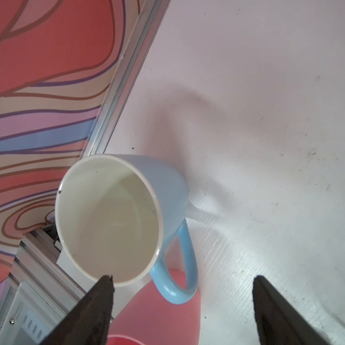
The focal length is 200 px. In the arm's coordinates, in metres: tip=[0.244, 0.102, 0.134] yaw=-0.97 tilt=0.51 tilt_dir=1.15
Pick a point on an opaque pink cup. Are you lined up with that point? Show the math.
Opaque pink cup: at (157, 319)
Going straight down, the gripper lands at: (213, 220)
Error right in the image ≈ -0.033 m
Error up in the image ≈ -0.055 m
Image right, in the arm's axes = (cos(yaw), sin(yaw)) = (cos(-0.97), sin(-0.97)) = (0.565, -0.825)
Image up, in the arm's axes = (-sin(yaw), cos(yaw)) = (0.825, 0.565)
Move = error right × image right + error up × image up = -0.033 × (0.565, -0.825) + (-0.055) × (0.825, 0.565) = (-0.064, -0.004) m
Goal = tip + move = (0.244, 0.102) + (-0.064, -0.004) = (0.180, 0.098) m
Distance to move = √((-0.064)² + (-0.004)²) = 0.064 m
Lined up (within 0.02 m)? 0.064 ≥ 0.02, so no
